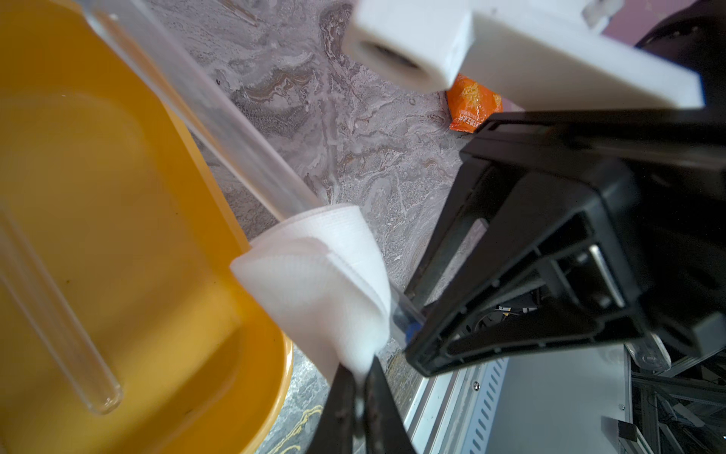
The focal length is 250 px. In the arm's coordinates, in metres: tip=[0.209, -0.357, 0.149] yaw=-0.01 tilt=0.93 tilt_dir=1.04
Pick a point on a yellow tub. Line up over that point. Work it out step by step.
Yellow tub: pixel (112, 197)
Where the gripper would land: (294, 345)
Gap right in the picture ≈ -0.108 m
Gap up in the picture ≈ 0.086 m
Picture right, in the arm's axes = (cos(yaw), sin(yaw)) = (cos(-0.01), sin(-0.01)) = (1.000, -0.010)
Picture up, in the arm's axes = (-sin(yaw), cos(yaw)) = (0.010, 1.000)
Move = gap right × picture right + gap up × picture up = -0.108 × (1.000, -0.010) + 0.086 × (0.010, 1.000) = (-0.107, 0.087) m
New position = tip + move = (0.209, -0.357) + (-0.107, 0.087) = (0.102, -0.270) m
Distance to move = √((-0.107)² + 0.087²) = 0.138 m
Lined up before moving (within 0.02 m)? 0.138 ≥ 0.02, so no
